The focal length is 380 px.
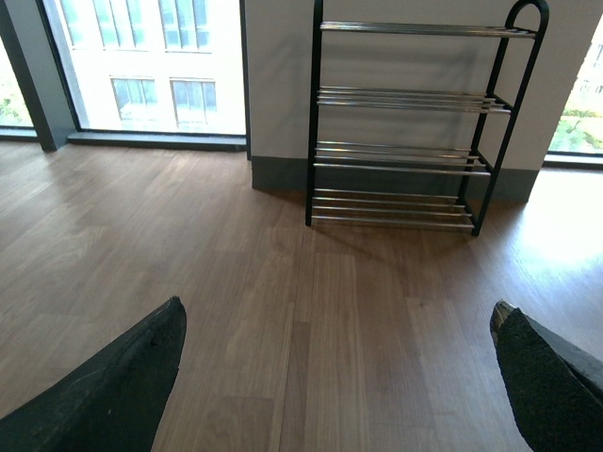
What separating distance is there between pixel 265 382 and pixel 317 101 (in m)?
0.670

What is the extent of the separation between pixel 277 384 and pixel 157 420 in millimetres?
593

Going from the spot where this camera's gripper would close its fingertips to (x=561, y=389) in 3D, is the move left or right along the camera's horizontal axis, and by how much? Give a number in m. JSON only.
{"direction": "right", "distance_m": 0.043}

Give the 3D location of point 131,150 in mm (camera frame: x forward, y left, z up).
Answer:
(1585, 717, 343)

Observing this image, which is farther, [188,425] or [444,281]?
[444,281]

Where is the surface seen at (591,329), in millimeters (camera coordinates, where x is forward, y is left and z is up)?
(748, -584, -197)

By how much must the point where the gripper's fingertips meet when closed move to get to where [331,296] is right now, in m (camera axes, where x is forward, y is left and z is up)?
(0.721, -0.057, -0.121)

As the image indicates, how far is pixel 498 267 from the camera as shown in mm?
910

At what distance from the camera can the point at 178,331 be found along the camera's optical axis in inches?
3.73

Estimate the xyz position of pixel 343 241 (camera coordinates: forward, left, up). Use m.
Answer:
(1.001, -0.113, -0.028)

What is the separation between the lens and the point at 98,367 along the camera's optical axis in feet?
0.235

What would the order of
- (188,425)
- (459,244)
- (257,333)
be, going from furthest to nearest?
(459,244), (257,333), (188,425)

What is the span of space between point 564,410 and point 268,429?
57.5cm

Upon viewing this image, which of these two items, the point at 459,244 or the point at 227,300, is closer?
the point at 227,300

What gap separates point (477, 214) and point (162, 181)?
1.045m

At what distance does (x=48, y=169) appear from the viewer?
4.580ft

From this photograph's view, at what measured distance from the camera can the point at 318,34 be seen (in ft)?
2.777

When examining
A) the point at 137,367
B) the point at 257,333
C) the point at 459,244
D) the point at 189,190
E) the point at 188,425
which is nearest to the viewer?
the point at 137,367

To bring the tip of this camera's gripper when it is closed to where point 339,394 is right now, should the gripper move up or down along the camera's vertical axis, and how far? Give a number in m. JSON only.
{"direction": "down", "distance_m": 0.251}

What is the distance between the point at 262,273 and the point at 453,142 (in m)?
0.770

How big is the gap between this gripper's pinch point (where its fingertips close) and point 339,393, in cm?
58.4

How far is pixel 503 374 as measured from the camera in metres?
0.092

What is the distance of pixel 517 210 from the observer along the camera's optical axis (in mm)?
1157

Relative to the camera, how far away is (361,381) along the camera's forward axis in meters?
0.644

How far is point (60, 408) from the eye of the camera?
6.2 cm

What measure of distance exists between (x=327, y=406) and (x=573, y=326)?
0.538 metres

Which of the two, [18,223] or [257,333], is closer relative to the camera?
[257,333]
